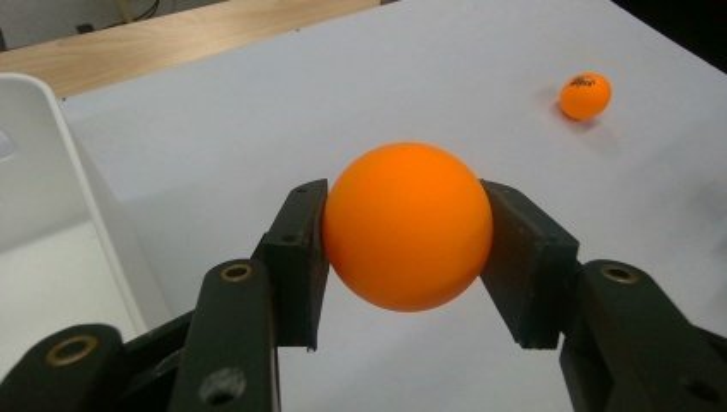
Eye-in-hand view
**Question:** Give me the depth of the ball at 408,225. Say it as you would aloud.
**Answer:** eight centimetres

**Question:** How much farther from the camera is pixel 234,115 than pixel 40,160? Say it as you would aloud.
**Answer:** ten centimetres

**Question:** Depth reading at pixel 546,187? Say it as you would aloud.
**Answer:** thirty centimetres

**Question:** What's the depth of pixel 335,335 in this frame? Say it as you would aloud.
**Answer:** twenty-two centimetres

**Question:** Tell me whether pixel 645,83 is closer to the camera than pixel 398,98.
**Answer:** nope

**Question:** how far away is pixel 453,234 from the camera in this shot
Say it as you would aloud.
**Answer:** eight centimetres

**Question:** What is the true 3D distance from the ball at 408,225 to pixel 335,335? Say it as you would aloud.
**Answer:** sixteen centimetres

**Question:** If I drew a straight line from pixel 398,98 to pixel 234,115, how long would it be? Say it as you would aloud.
**Answer:** fourteen centimetres

